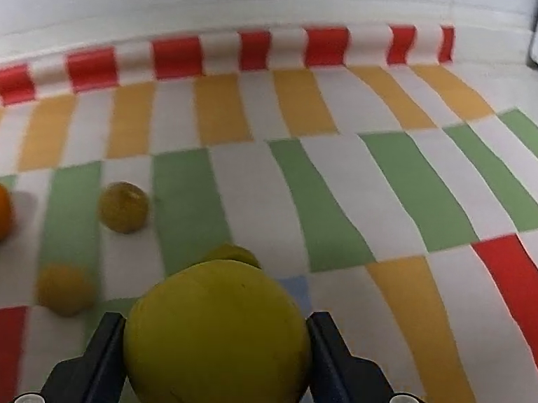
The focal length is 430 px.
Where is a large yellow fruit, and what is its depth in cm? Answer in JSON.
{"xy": [215, 341], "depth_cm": 9.1}
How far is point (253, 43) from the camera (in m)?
0.35
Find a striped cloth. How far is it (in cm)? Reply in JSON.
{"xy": [417, 202], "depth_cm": 24.3}
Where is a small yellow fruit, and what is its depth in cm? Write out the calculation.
Location: (122, 208)
Edge pixels: (98, 207), (149, 207)
Size in the image = 149 − 98 = 51 px
True size ≈ 2.8 cm
Depth = focal length × true size ÷ size in the image = 430 × 2.8 ÷ 51 = 23.6 cm
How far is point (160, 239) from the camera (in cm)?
23.2
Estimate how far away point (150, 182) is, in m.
0.27
